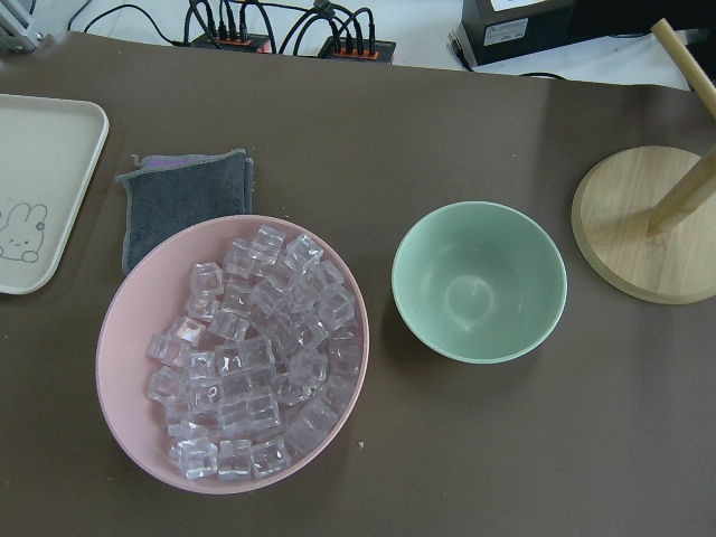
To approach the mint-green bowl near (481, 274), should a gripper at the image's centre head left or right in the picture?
right
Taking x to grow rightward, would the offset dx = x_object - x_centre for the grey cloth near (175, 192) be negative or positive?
negative
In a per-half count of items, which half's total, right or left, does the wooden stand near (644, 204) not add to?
left
